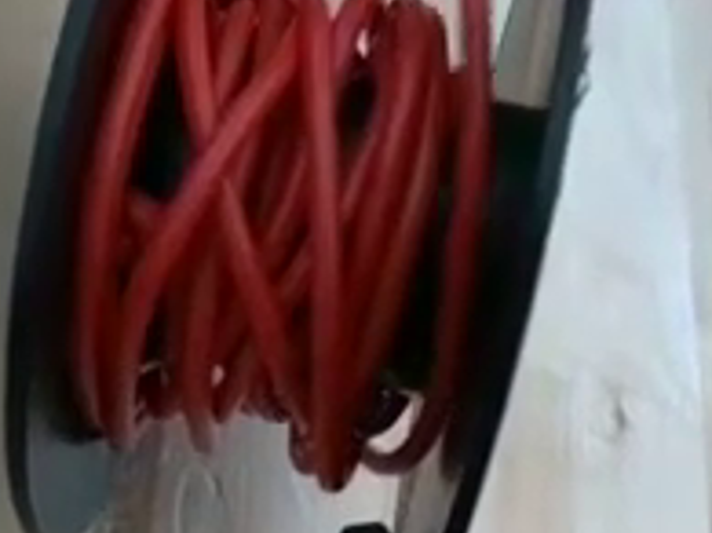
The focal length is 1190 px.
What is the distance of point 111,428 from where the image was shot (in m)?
0.09

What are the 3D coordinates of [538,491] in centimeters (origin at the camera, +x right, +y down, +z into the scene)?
(2.8, 3.6, 18.5)

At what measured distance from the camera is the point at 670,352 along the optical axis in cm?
22.9

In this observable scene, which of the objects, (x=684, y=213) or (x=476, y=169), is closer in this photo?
(x=476, y=169)

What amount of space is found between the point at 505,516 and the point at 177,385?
0.313 ft

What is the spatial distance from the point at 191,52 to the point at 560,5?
0.03 metres

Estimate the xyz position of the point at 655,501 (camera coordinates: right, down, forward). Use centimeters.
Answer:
(5.3, 4.2, 20.8)

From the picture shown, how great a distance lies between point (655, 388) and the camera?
0.22m

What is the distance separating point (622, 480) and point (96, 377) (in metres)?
0.13

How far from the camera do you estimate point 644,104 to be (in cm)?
25.4

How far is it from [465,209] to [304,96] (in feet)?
0.05

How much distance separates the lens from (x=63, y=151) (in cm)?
8.5

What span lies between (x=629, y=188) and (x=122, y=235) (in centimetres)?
16.4

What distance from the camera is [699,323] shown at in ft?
0.79

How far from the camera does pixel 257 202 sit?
0.300ft

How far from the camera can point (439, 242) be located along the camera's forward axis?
92mm

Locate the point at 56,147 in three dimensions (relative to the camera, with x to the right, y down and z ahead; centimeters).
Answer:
(-2.1, -0.8, 8.4)

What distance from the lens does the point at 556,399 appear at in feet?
0.64

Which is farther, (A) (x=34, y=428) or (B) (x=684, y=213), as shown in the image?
(B) (x=684, y=213)

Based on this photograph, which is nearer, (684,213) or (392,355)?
(392,355)
